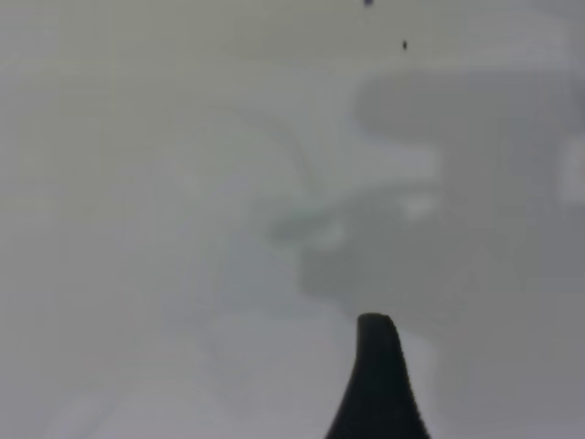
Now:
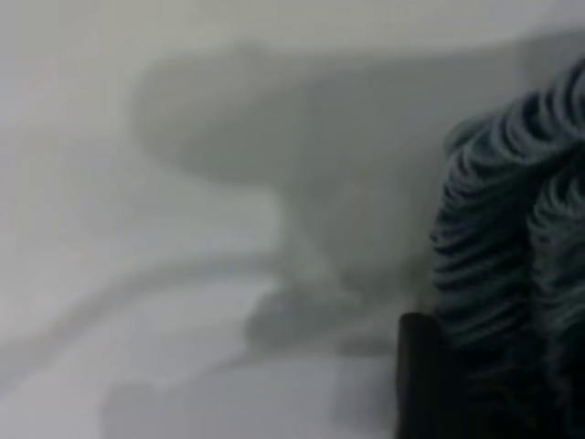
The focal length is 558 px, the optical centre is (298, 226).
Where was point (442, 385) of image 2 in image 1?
on the gripper
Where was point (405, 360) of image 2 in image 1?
on the gripper
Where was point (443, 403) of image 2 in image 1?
on the gripper
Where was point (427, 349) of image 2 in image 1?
on the gripper
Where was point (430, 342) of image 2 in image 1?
on the gripper
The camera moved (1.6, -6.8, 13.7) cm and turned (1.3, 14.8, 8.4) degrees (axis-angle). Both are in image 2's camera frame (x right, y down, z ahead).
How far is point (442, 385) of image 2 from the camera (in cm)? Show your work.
Same point in image 1: it moves with the camera, so can't triangulate
Estimated depth: about 9.6 cm
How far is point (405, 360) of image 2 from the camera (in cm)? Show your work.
Same point in image 1: it moves with the camera, so can't triangulate
Estimated depth: about 11.1 cm
